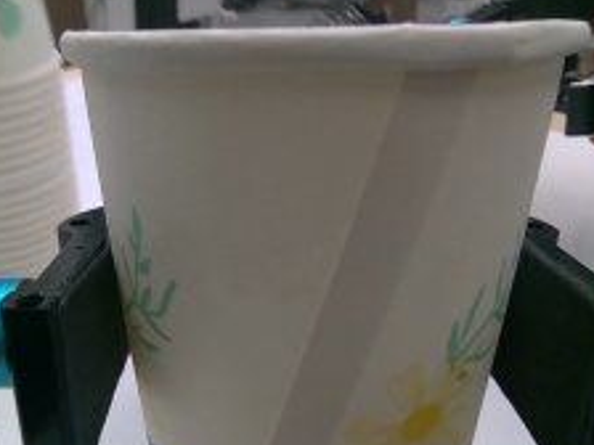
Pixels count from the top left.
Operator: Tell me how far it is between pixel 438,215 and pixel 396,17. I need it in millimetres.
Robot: 3156mm
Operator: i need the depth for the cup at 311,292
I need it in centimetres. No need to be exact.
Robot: 7cm
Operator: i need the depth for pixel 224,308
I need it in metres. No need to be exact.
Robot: 0.07m
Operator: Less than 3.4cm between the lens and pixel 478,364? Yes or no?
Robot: No
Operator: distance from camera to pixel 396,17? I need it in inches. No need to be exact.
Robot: 118in
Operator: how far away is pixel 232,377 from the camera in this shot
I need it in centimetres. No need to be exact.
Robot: 7cm
